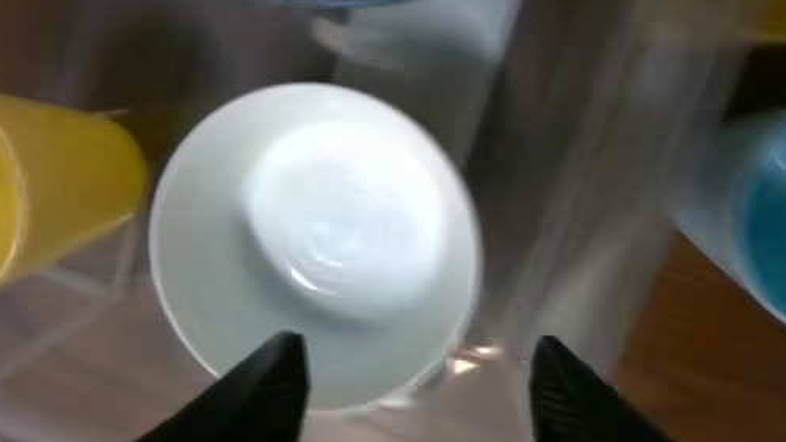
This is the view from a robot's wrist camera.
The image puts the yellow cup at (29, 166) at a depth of 17 centimetres.
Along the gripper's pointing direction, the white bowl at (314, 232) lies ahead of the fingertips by 13 centimetres.
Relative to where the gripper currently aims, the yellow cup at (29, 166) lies 13 centimetres left and 1 centimetre up.
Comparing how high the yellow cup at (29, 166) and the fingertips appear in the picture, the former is higher.
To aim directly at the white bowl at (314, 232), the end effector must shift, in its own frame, down.
